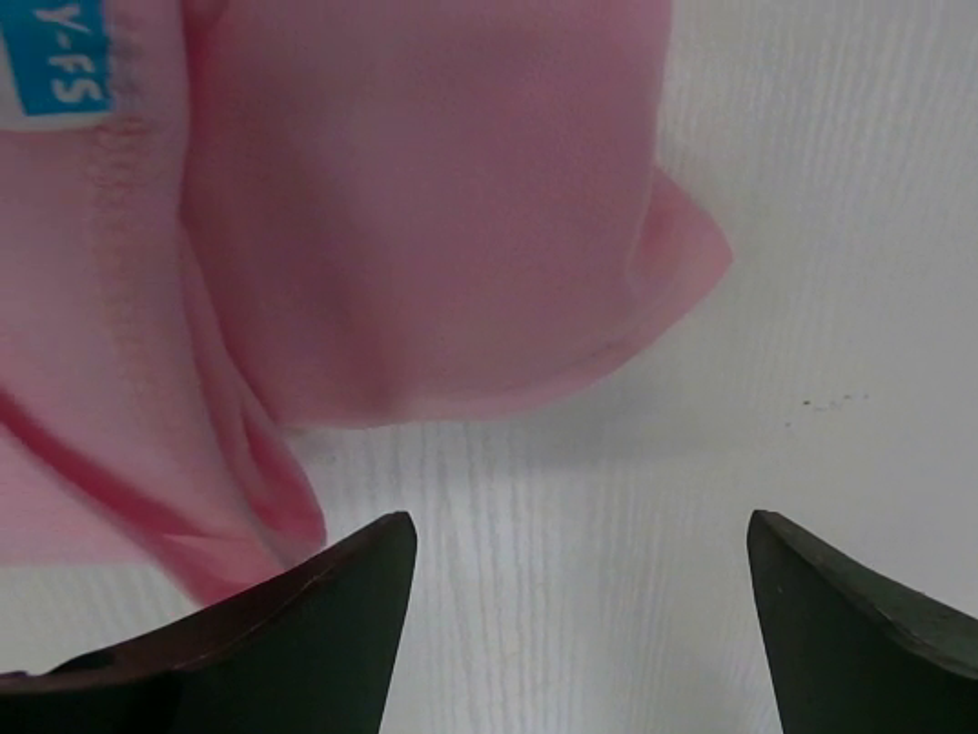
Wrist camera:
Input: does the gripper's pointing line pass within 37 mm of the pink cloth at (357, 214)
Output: no
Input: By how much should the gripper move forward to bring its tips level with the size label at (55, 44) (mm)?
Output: About 23 mm.
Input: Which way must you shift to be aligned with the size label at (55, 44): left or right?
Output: Going by the photo, left.
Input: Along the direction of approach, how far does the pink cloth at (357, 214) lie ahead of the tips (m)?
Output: It's 0.038 m.
